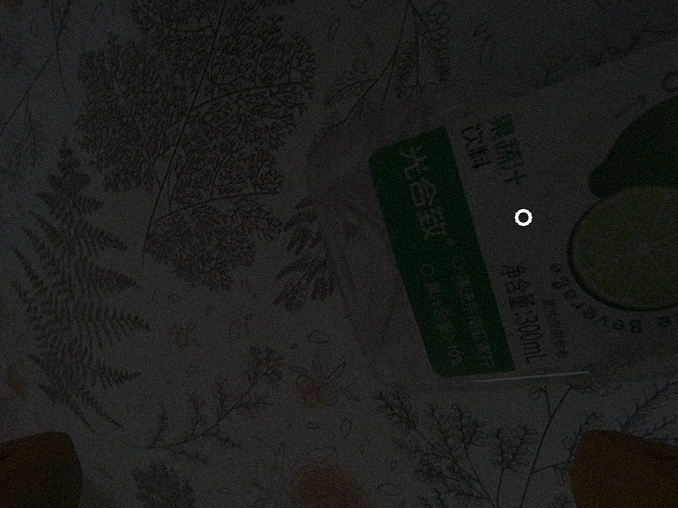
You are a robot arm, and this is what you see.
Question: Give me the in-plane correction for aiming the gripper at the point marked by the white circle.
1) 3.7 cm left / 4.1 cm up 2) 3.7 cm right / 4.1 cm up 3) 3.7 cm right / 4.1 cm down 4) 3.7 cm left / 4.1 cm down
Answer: 2) 3.7 cm right / 4.1 cm up

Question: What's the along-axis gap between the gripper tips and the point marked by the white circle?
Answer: 2.0 cm

